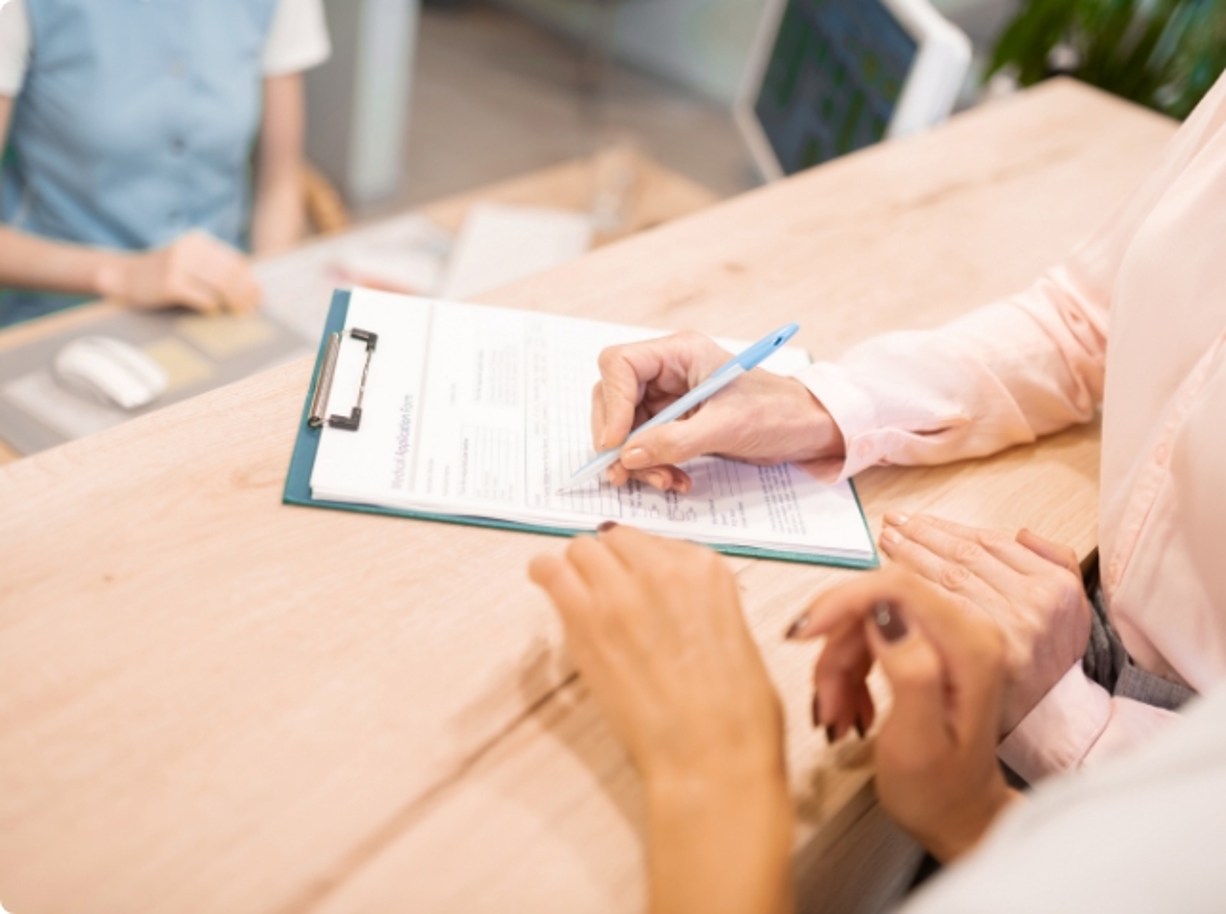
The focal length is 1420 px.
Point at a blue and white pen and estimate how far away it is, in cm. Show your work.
Pixel: (690, 399)
Edge pixels: (557, 491), (799, 325)
Size in the image = √((799 - 557)² + (491 - 325)²) = 293 px
Physical size ≈ 14.8 cm
Distance from the camera = focal length · physical size / size in the image = 1420 · 14.8 / 293 = 71.7 cm
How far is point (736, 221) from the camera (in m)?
0.979
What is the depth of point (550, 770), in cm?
59.8
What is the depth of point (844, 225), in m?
0.999
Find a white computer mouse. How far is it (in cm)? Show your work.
Pixel: (111, 373)
Edge pixels: (56, 356), (166, 386)
Size in the image = √((166 - 56)² + (386 - 356)²) = 114 px
Physical size ≈ 7.5 cm
Distance from the camera = focal length · physical size / size in the image = 1420 · 7.5 / 114 = 93.4 cm
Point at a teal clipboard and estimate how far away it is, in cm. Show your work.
Pixel: (310, 451)
Edge pixels: (299, 434), (875, 565)
Size in the image = √((875 - 299)² + (565 - 434)²) = 591 px
Physical size ≈ 28.8 cm
Distance from the camera = focal length · physical size / size in the image = 1420 · 28.8 / 591 = 69.2 cm
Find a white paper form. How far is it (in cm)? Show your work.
Pixel: (536, 434)
Edge pixels: (339, 377), (863, 529)
Size in the image = √((863 - 339)² + (529 - 377)²) = 546 px
Physical size ≈ 28.2 cm
Distance from the camera = focal length · physical size / size in the image = 1420 · 28.2 / 546 = 73.3 cm
